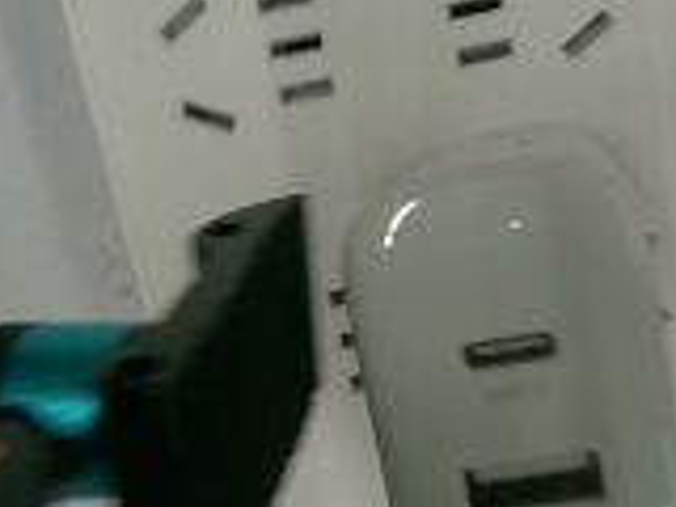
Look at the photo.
Depth reading at the white charger at pixel <526, 395>? Roughly is fine.

0.11 m

Tell me the distance between the white charger at pixel <526, 395> and the spot at pixel <95, 238>. Roughly is fine.

0.09 m

What's the straight distance from the spot at pixel <479, 175> over to the spot at pixel <568, 192>? Roughly is fine.

0.01 m

